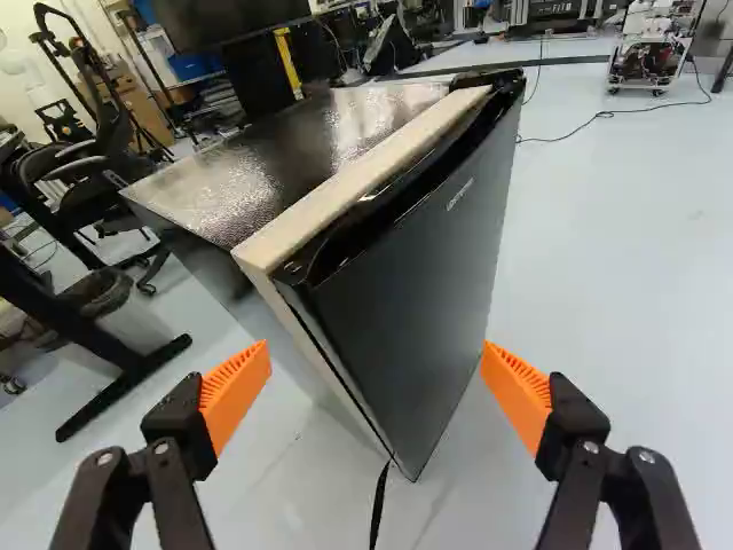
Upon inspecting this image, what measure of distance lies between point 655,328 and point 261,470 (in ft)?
4.494

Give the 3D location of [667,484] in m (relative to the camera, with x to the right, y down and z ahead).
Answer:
(0.098, 0.067, 0.088)

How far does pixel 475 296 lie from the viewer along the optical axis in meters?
0.575

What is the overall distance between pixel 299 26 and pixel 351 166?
4.603 meters

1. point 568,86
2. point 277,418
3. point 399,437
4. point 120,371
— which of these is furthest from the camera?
point 568,86

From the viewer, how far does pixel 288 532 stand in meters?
0.719

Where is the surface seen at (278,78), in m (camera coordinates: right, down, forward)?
(-1.237, -2.600, 3.369)

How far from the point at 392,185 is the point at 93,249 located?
2995mm

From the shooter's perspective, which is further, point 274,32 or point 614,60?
point 274,32

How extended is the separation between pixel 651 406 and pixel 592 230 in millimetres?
822

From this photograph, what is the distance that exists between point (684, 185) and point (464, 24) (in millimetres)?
6835

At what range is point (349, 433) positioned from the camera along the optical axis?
0.857 m

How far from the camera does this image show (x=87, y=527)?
75mm

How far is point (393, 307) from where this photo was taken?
0.960 feet

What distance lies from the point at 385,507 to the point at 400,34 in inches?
227.70

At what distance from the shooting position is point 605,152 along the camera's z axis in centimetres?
171.6

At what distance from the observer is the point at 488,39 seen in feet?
16.021

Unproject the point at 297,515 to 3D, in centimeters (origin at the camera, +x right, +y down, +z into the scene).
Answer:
(-22.2, 62.7, 74.2)

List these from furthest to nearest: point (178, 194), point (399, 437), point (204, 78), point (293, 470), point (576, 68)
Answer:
1. point (204, 78)
2. point (576, 68)
3. point (293, 470)
4. point (399, 437)
5. point (178, 194)

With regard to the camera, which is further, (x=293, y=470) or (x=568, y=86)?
(x=568, y=86)

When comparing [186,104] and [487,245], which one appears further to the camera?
[186,104]

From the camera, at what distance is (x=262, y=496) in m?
0.786

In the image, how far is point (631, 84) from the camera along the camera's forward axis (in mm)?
2222
